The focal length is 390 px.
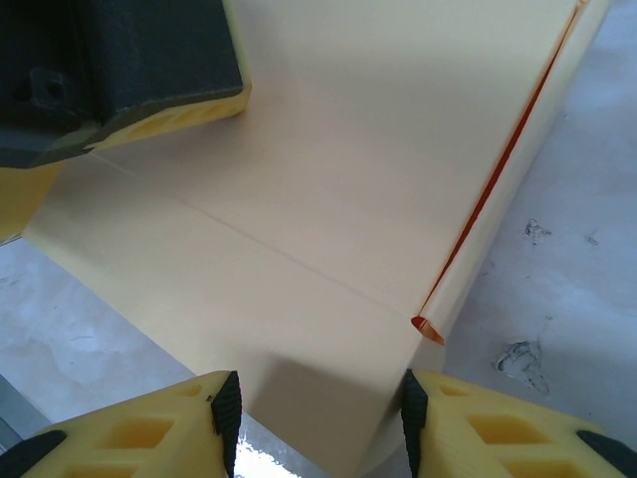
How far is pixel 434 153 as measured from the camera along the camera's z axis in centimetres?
9.8

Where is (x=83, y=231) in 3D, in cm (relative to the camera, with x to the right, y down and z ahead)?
(-8.0, -0.4, 13.1)

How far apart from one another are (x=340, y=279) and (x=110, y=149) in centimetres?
9.5

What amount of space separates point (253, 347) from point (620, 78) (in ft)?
0.507

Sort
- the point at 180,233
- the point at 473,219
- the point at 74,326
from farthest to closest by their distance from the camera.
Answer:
the point at 74,326, the point at 180,233, the point at 473,219

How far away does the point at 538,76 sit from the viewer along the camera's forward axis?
0.094 metres

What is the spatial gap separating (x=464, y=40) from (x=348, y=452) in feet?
0.349

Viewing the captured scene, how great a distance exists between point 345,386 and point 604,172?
0.111 metres

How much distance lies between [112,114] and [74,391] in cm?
14.1

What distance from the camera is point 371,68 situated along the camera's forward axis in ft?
0.356

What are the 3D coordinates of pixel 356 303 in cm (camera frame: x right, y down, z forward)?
(0.9, 1.4, 9.5)

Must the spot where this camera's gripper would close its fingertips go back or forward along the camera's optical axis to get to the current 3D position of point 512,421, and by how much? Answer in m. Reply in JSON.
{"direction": "back", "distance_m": 0.024}

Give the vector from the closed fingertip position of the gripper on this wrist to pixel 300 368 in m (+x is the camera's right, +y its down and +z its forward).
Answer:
(-0.005, -0.005, 0.002)

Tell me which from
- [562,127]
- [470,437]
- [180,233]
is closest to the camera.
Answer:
[470,437]

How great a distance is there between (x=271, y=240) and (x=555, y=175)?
0.100m

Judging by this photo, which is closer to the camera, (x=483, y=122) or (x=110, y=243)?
(x=483, y=122)

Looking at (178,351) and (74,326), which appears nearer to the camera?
(178,351)

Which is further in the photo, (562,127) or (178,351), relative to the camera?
(562,127)

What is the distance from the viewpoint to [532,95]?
94 mm

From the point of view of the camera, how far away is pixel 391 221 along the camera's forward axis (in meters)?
0.097

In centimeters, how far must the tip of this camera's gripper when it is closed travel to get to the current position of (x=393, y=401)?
1.7

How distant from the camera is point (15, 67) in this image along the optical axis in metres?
0.061

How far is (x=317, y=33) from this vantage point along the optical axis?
0.116m

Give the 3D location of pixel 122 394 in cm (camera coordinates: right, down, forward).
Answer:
(-7.7, 6.0, 15.4)

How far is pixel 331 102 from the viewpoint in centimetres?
11.0

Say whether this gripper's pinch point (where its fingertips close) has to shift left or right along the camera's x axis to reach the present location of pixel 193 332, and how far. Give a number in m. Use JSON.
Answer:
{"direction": "left", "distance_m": 0.035}

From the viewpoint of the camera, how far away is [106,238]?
12.7cm
